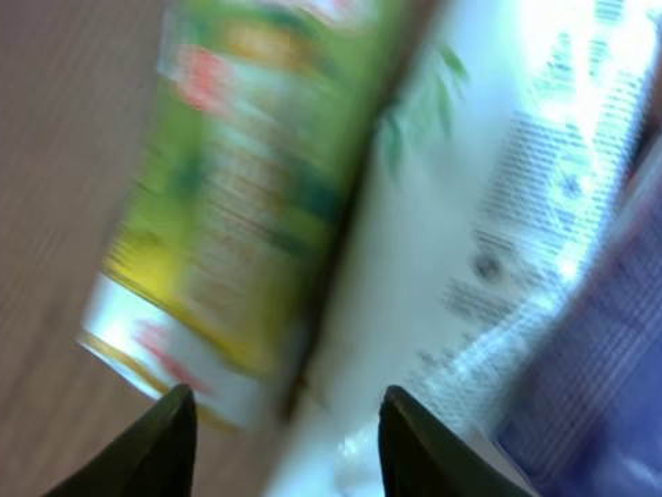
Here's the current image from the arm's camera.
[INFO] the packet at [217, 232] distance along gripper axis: 4.8 cm
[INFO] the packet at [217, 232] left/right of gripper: left
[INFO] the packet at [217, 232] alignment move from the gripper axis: left 2.0 cm / up 2.1 cm
